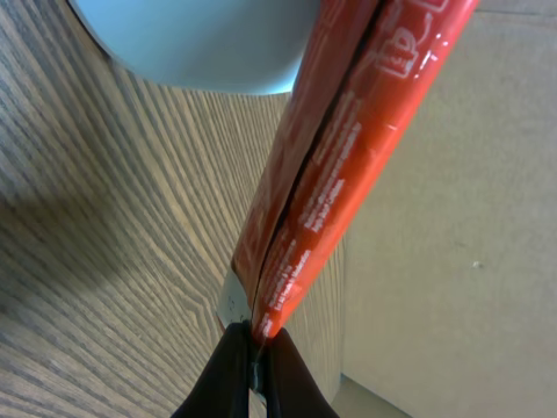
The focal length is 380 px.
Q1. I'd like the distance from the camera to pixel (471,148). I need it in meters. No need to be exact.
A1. 0.24

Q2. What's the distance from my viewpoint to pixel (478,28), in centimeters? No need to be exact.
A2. 19

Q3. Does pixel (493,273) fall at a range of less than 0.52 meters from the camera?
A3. Yep.

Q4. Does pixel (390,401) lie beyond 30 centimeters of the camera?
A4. Yep.

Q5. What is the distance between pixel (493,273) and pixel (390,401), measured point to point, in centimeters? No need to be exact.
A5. 45

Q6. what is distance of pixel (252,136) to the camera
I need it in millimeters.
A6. 169

